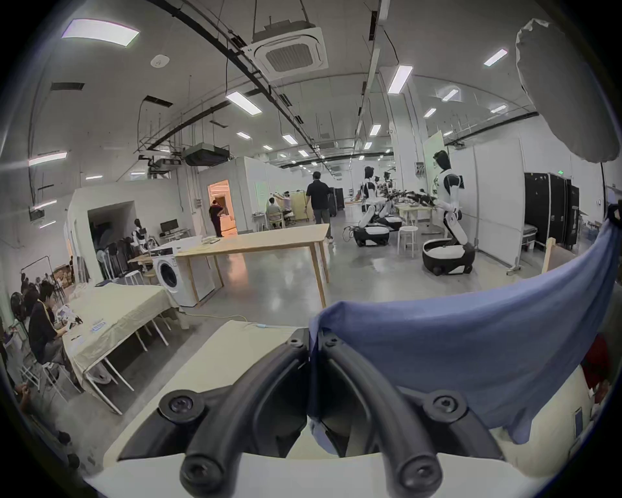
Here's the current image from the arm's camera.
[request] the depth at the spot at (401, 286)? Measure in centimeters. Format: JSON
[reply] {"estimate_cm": 193.7}
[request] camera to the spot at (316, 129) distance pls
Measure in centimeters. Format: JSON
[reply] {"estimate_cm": 728.3}
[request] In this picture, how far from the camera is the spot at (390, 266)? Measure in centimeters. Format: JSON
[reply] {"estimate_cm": 251.0}
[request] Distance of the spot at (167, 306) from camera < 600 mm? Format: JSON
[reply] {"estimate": false}
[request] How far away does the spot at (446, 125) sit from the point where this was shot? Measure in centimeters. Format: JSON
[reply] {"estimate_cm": 567.3}
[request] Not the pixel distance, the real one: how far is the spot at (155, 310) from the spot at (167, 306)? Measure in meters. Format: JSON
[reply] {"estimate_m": 0.131}
